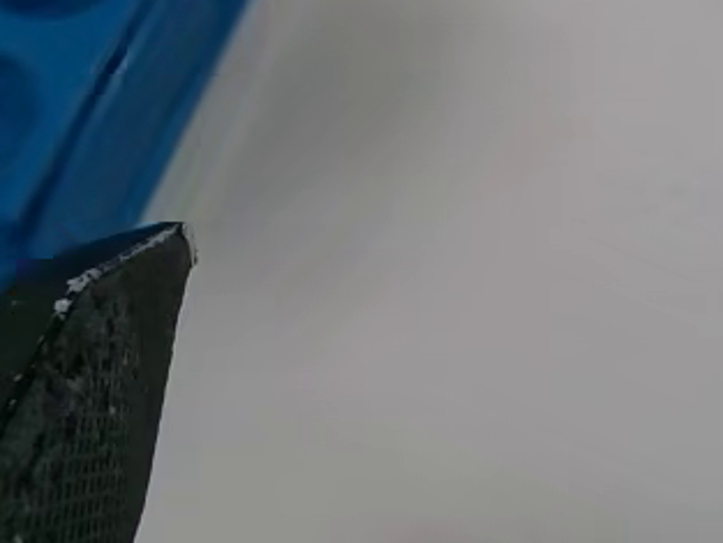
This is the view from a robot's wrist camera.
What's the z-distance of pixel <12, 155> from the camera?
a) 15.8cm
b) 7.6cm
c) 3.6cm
a) 15.8cm
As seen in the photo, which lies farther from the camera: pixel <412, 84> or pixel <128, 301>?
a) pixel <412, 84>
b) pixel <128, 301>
a) pixel <412, 84>
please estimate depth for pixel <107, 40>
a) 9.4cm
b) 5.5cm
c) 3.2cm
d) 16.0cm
d) 16.0cm
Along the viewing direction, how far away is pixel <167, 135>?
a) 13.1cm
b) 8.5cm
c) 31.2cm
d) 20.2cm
d) 20.2cm
